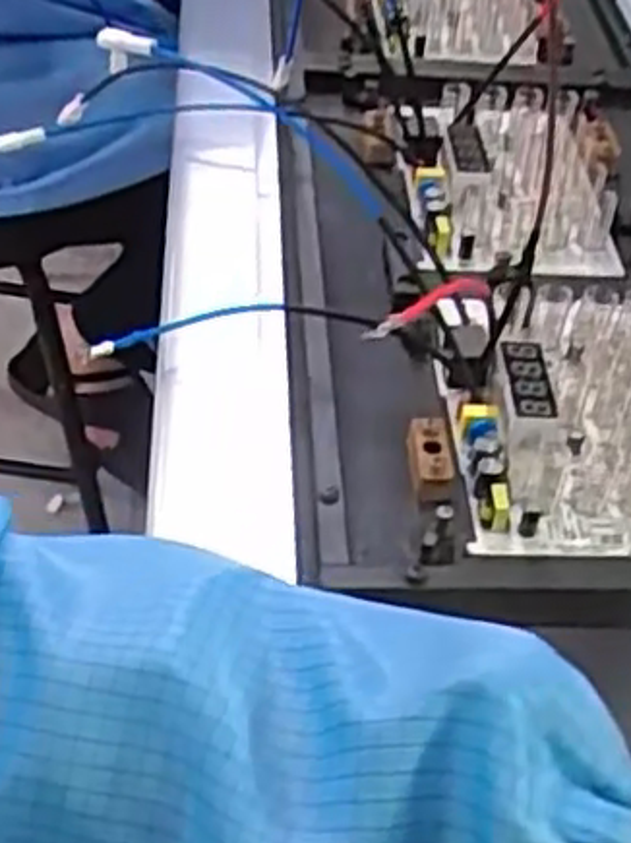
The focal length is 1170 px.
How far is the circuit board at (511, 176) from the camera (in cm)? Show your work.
Opposite edges: (407, 196), (616, 196)
Physical size: about 9.7 cm
Apparent size = 616 - 407 = 209 px
Depth = focal length * physical size / apparent size = 1170 * 9.7 / 209 = 54.3 cm
